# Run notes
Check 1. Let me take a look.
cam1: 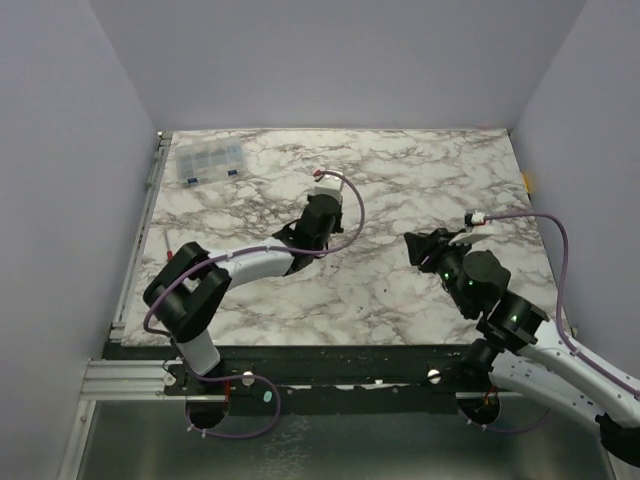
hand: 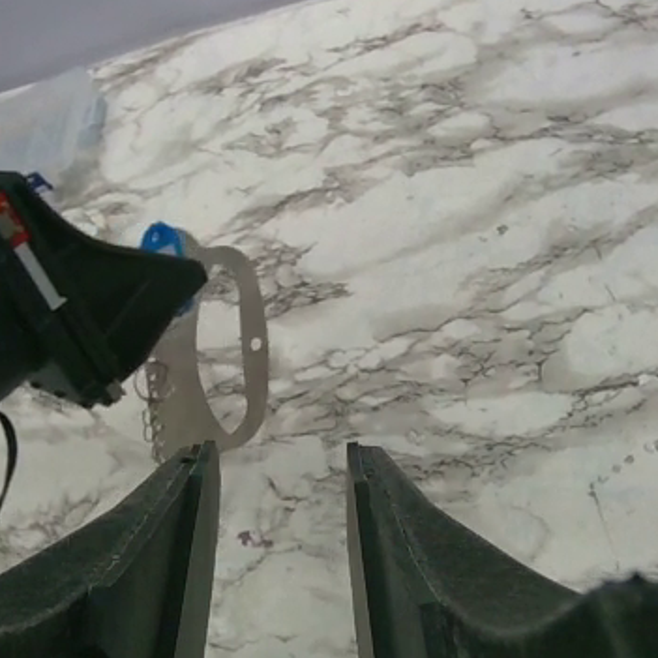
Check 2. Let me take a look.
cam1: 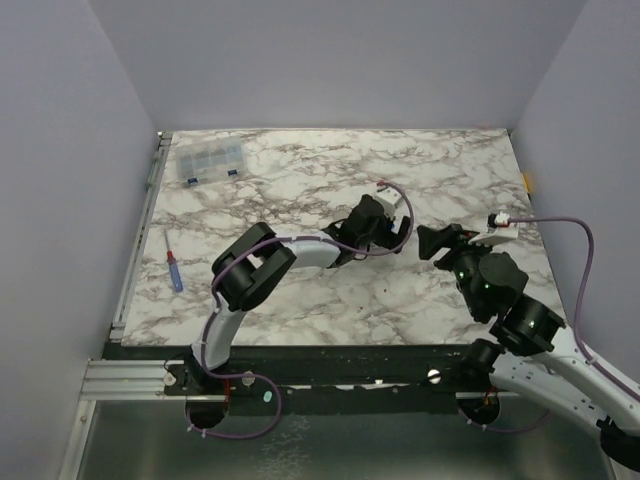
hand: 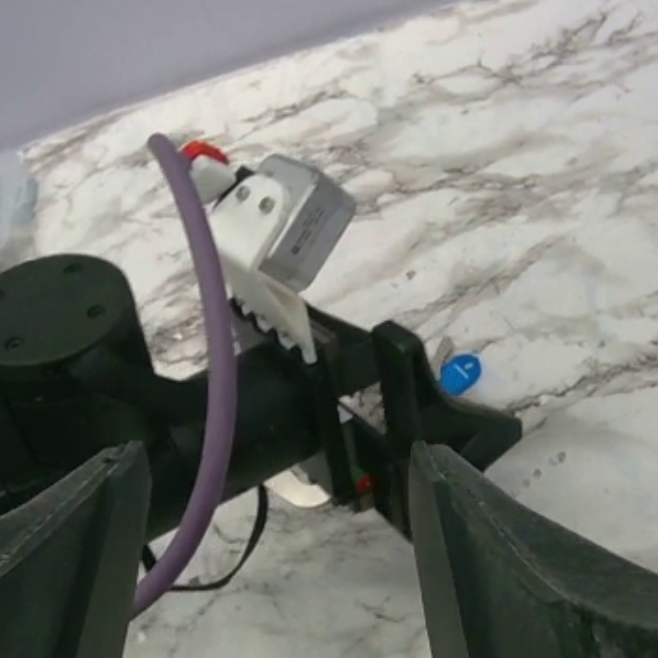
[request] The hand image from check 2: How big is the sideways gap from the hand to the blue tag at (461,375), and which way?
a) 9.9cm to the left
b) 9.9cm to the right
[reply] b)
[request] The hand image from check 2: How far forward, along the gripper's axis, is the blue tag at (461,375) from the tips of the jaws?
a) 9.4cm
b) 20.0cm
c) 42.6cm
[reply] b)
